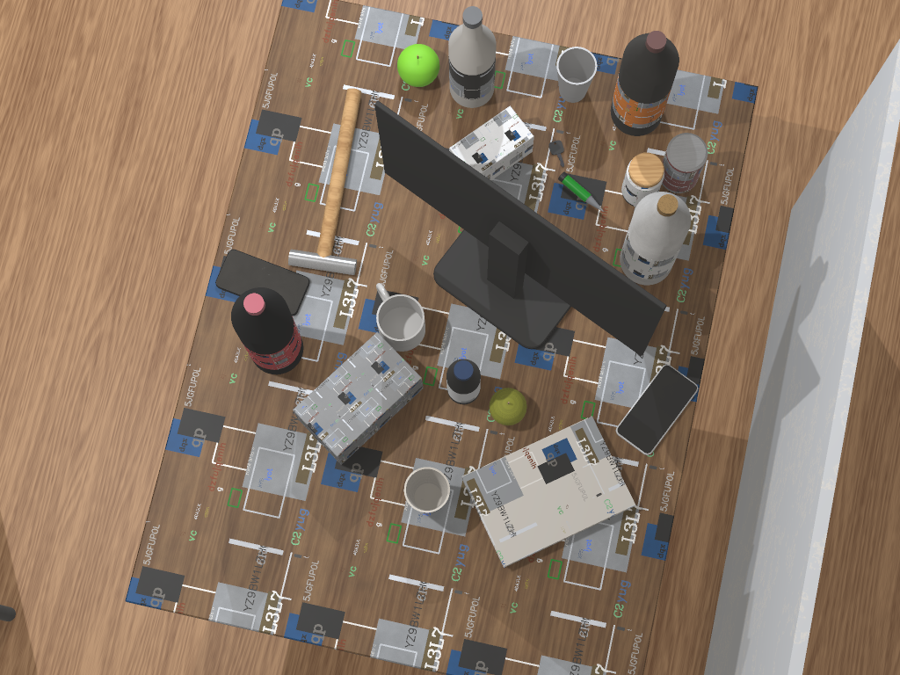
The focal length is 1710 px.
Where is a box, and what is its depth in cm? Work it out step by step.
Position in the image: (359, 398)
Opposite edges: (315, 438), (402, 358)
Apparent size = √((402 - 315)² + (438 - 358)²) = 118 px
True size ≈ 18.6 cm
Depth = focal length · true size / apparent size = 1710 · 18.6 / 118 = 269.5 cm
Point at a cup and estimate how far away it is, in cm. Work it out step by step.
Position in the image: (426, 489)
Opposite edges: (404, 489), (449, 489)
Apparent size = 449 - 404 = 45 px
True size ≈ 7.1 cm
Depth = focal length · true size / apparent size = 1710 · 7.1 / 45 = 269.8 cm
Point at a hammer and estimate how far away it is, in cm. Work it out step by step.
Position in the image: (334, 199)
Opposite edges: (321, 269), (349, 88)
Apparent size = √((349 - 321)² + (269 - 88)²) = 183 px
True size ≈ 31.6 cm
Depth = focal length · true size / apparent size = 1710 · 31.6 / 183 = 295.3 cm
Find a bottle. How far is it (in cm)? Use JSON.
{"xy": [463, 381], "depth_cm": 265.5}
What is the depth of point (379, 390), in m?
2.695
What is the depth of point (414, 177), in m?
2.672
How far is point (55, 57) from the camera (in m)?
3.587
